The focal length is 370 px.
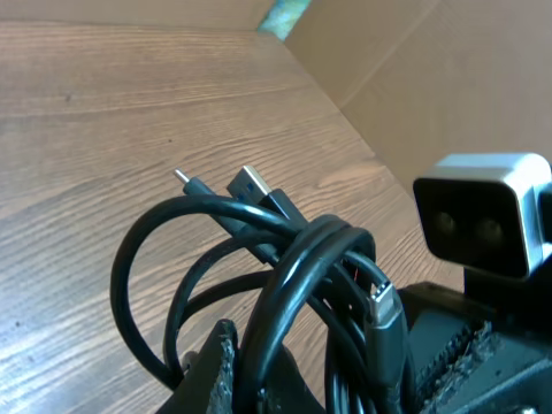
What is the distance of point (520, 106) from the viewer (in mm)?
647

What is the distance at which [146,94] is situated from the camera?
1.704ft

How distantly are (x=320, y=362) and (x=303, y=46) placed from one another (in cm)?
68.4

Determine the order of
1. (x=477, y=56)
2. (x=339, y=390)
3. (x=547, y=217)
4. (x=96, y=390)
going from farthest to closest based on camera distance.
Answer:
1. (x=477, y=56)
2. (x=96, y=390)
3. (x=547, y=217)
4. (x=339, y=390)

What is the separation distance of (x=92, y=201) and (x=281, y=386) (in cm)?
37.9

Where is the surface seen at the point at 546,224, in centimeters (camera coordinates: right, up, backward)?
(9.3, -0.6, -13.4)

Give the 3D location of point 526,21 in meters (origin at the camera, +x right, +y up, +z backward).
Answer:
(0.392, 0.292, -0.612)

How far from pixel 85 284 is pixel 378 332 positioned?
1.042 ft

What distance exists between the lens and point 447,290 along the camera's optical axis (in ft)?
0.61

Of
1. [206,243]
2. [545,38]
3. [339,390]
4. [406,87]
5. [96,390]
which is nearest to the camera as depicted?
[339,390]

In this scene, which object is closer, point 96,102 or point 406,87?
point 96,102

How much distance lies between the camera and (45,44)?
462 mm

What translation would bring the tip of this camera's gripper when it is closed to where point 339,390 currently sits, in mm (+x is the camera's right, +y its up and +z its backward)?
(25, -17, -9)

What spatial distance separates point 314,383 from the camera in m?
0.42

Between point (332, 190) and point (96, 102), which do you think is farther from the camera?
point (332, 190)

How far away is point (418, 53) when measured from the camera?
0.72 meters

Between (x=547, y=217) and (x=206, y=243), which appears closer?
(x=547, y=217)

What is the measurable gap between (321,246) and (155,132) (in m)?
0.45

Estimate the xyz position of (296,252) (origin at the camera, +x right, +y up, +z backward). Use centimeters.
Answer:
(0.4, -1.1, -8.8)

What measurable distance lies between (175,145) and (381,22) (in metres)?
0.50

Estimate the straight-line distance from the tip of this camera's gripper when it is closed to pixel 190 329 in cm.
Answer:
30.3

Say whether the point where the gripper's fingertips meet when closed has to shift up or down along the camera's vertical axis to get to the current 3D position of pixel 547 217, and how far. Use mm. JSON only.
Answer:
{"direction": "up", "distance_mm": 30}

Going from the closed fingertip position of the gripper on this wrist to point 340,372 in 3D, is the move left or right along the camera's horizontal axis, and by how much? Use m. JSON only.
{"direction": "right", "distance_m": 0.026}

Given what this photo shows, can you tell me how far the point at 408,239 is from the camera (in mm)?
713

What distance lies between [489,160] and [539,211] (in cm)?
2.5

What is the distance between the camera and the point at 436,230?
6.32 inches

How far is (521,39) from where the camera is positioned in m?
0.62
